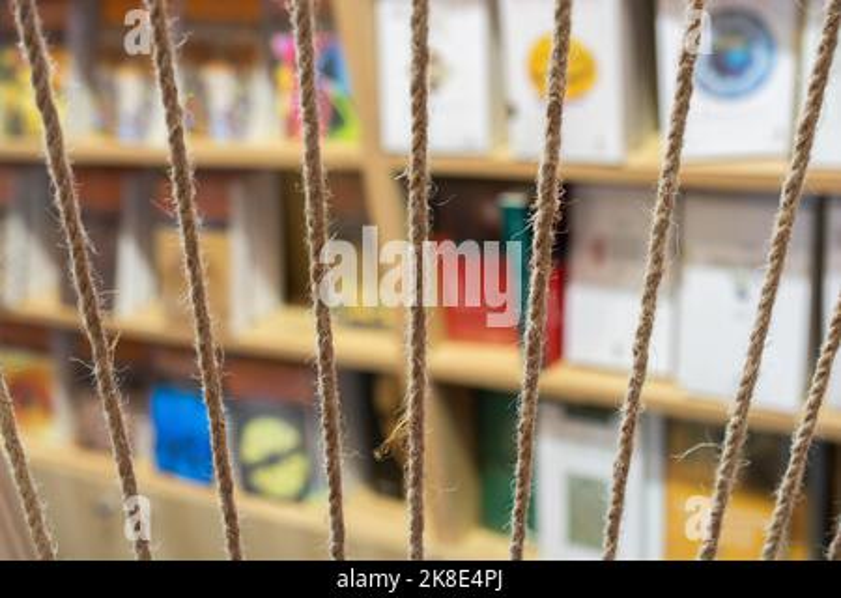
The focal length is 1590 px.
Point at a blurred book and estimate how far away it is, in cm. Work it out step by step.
Location: (737, 299)
Endpoints: (733, 197), (755, 404)
Span in pixels = √((755 - 733)² + (404 - 197)²) = 208 px
Actual span ≈ 24.5 cm
Depth = focal length × actual span / span in pixels = 1590 × 24.5 / 208 = 187.3 cm
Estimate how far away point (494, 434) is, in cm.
218.0
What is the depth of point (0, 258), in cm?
237.8
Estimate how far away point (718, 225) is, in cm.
186.2
